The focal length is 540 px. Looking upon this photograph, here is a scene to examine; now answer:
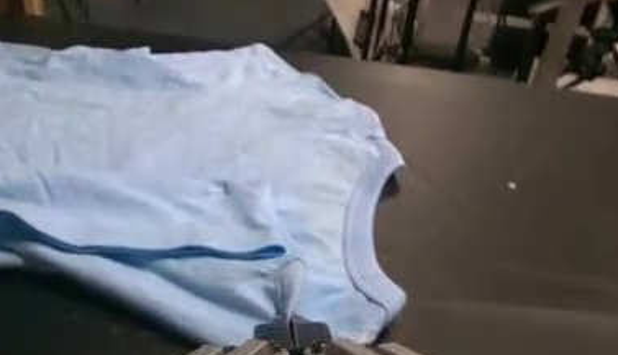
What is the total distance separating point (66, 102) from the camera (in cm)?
41.8

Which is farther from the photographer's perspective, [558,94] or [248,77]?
[558,94]

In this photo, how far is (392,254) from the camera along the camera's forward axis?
0.31 m

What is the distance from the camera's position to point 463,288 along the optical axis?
0.949 feet

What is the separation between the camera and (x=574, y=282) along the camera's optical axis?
307 mm

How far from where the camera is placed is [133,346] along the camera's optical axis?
0.736 ft

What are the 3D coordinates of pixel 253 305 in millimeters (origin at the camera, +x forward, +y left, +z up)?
(256, 27, -61)

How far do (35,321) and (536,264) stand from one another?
0.27m

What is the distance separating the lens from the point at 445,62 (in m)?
3.40

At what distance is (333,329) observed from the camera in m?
0.26

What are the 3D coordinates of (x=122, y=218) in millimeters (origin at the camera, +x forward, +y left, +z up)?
(289, 103, -22)

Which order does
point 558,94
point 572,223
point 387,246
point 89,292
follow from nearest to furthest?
point 89,292, point 387,246, point 572,223, point 558,94

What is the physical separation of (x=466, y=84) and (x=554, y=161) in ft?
0.53

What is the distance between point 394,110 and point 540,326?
0.26m

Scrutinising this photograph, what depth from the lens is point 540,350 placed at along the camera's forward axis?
0.26 metres

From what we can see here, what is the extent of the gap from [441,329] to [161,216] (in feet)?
0.52

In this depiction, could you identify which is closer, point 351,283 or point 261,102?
point 351,283

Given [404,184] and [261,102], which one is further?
[261,102]

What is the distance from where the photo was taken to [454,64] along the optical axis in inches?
131.28

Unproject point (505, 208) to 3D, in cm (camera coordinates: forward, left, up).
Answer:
(36.8, -12.9, -2.1)

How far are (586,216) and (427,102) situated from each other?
0.634 feet

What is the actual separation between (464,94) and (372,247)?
0.30 m

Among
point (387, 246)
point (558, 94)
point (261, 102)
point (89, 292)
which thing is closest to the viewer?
point (89, 292)
